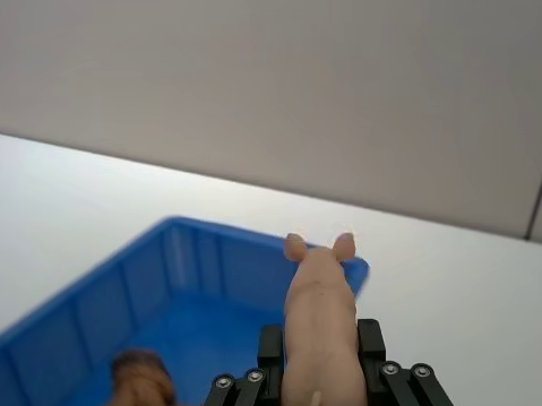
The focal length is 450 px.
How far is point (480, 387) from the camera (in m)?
0.326
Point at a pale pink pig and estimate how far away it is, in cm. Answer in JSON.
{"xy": [323, 387], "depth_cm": 13.6}
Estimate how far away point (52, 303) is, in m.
0.281
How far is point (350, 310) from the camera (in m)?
0.160
